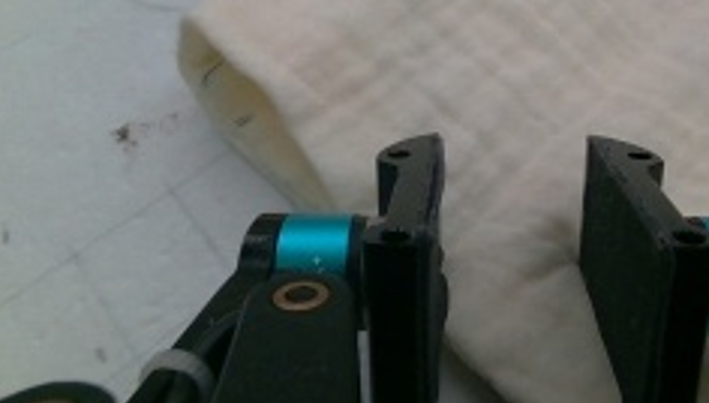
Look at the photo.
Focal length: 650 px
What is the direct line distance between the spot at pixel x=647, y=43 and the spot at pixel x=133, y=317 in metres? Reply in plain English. Roughly 0.113 metres.
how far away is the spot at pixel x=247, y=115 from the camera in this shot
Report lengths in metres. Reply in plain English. About 0.119 metres from the camera.
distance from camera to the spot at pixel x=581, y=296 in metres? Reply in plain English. I'd estimate 0.090 metres.
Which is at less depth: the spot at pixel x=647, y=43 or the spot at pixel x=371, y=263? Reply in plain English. The spot at pixel x=371, y=263 is in front.
